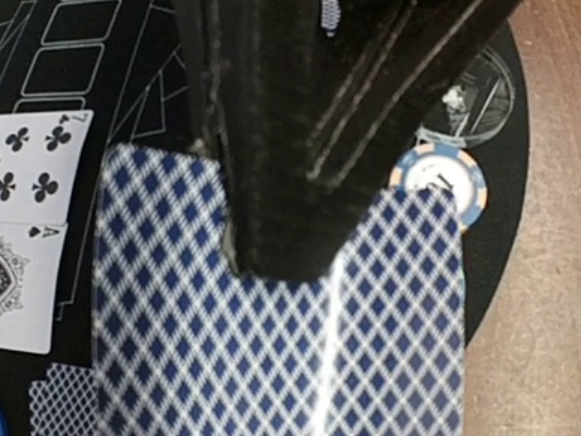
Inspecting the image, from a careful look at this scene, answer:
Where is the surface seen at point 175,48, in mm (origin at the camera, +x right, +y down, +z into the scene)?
(-59, -87, 246)

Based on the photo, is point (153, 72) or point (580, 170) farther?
point (153, 72)

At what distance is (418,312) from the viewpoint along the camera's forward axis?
0.076m

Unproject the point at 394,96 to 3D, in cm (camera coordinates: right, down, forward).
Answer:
(1.6, -1.9, 7.6)

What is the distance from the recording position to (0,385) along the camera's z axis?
193 millimetres

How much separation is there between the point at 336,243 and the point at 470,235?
141 millimetres

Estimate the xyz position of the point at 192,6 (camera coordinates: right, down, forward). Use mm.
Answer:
(-15, -32, 72)

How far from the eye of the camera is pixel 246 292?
69 mm

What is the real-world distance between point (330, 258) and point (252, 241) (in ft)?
0.042

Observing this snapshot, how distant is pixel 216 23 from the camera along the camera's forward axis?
0.068 m

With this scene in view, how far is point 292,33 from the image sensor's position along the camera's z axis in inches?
2.42

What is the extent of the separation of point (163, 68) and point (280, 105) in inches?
7.78

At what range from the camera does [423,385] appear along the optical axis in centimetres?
7.3

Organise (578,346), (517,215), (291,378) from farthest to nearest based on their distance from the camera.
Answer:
1. (517,215)
2. (578,346)
3. (291,378)

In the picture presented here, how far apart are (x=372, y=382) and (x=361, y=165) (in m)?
0.032

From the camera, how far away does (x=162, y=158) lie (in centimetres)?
6.6

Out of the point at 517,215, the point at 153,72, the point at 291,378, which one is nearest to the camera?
the point at 291,378

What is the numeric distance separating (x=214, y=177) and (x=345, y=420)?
0.039 meters

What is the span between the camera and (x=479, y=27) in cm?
7.7

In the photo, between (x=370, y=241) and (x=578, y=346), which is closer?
(x=370, y=241)

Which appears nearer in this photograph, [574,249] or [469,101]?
[574,249]

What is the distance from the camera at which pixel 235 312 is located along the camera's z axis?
0.223ft
